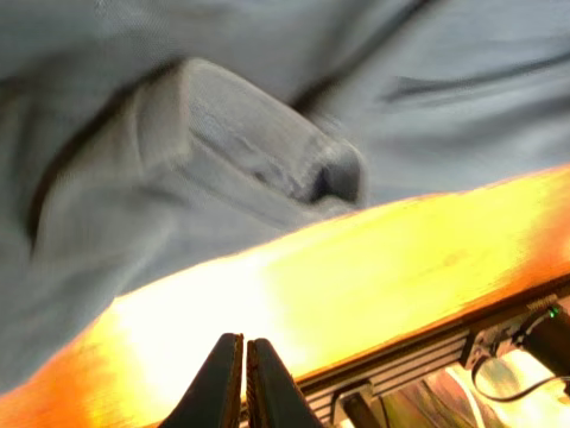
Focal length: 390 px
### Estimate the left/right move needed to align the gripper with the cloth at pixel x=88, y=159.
2.5 in left.

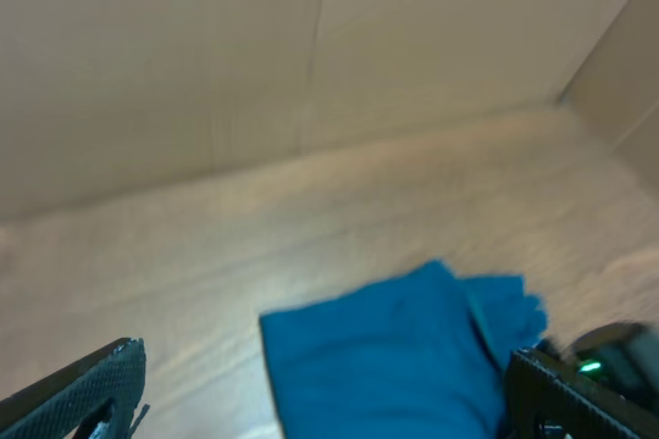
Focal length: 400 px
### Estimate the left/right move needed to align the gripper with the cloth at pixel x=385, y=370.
2.7 in right.

